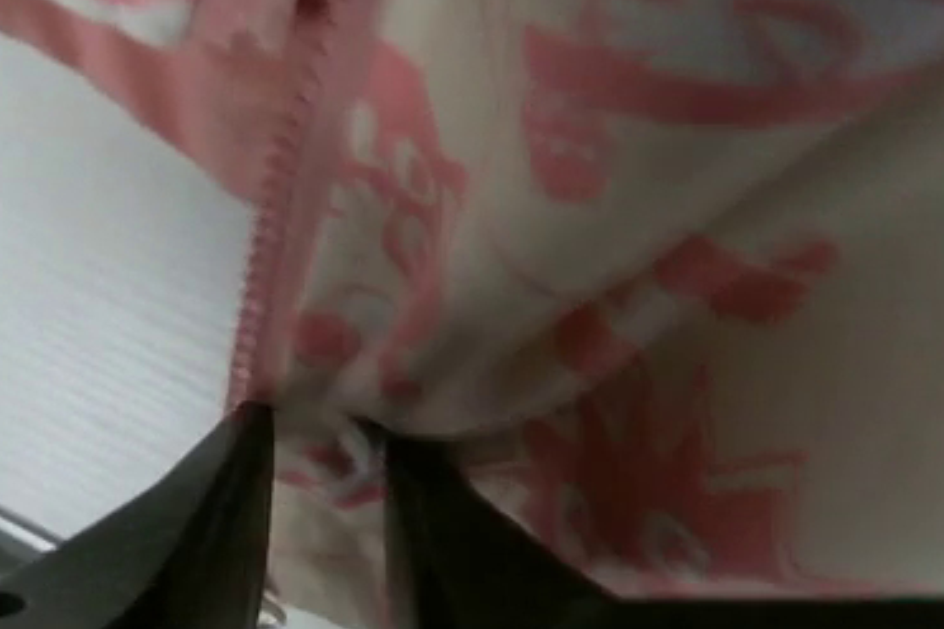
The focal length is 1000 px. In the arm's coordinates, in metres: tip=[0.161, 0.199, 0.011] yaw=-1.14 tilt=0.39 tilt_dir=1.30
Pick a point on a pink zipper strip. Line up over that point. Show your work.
Pink zipper strip: pixel (308, 72)
Where the gripper would land: (326, 424)
Gap right in the picture ≈ 0.001 m
Gap up in the picture ≈ 0.059 m
Picture right, in the arm's axes = (cos(yaw), sin(yaw)) = (cos(-1.14), sin(-1.14)) = (0.418, -0.909)
Picture up, in the arm's axes = (-sin(yaw), cos(yaw)) = (0.909, 0.418)
Move = gap right × picture right + gap up × picture up = 0.001 × (0.418, -0.909) + 0.059 × (0.909, 0.418) = (0.054, 0.024) m
New position = tip + move = (0.161, 0.199) + (0.054, 0.024) = (0.215, 0.223) m
Distance to move = √(0.054² + 0.024²) = 0.059 m
Lined up before moving (within 0.02 m)? 0.059 ≥ 0.02, so no
